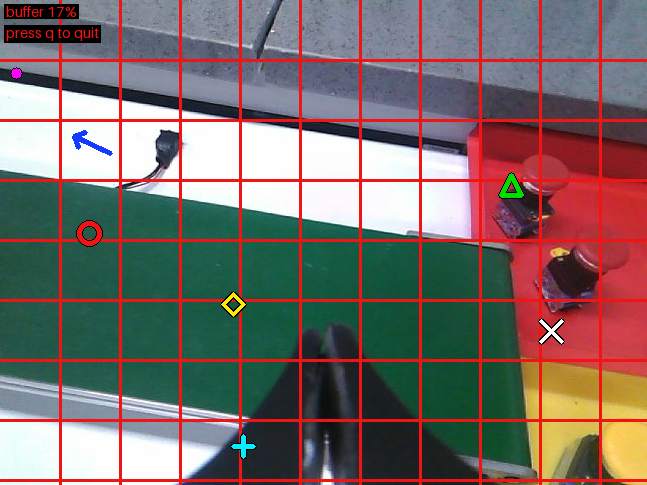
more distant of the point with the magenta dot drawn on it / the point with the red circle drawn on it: point with the magenta dot drawn on it
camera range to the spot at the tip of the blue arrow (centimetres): 50.3
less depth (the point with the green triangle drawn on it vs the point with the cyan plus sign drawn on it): point with the cyan plus sign drawn on it
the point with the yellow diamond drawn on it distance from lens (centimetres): 32.3
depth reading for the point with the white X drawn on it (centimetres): 40.1
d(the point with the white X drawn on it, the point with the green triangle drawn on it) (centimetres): 16.0
